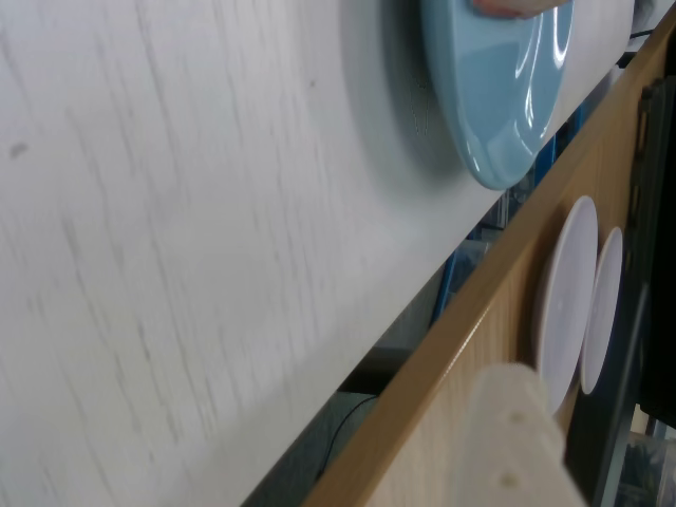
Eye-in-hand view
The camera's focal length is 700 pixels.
Can you tell how far the spot at pixel (245, 249) is from the camera? Answer in a sentence. Answer: From the look of it, the spot at pixel (245, 249) is 0.22 metres from the camera.
What is the Euclidean distance between the spot at pixel (277, 204) and the spot at pixel (245, 249)? Answer in a sentence. Answer: The 3D distance between the spot at pixel (277, 204) and the spot at pixel (245, 249) comes to 0.02 metres.
what is distance of the spot at pixel (270, 206) to the camera
Answer in a sentence. Answer: The scene depth at the spot at pixel (270, 206) is 0.23 metres.
Could you estimate how far the spot at pixel (300, 147) is from the camera? Answer in a sentence. Answer: The scene depth at the spot at pixel (300, 147) is 0.24 metres.
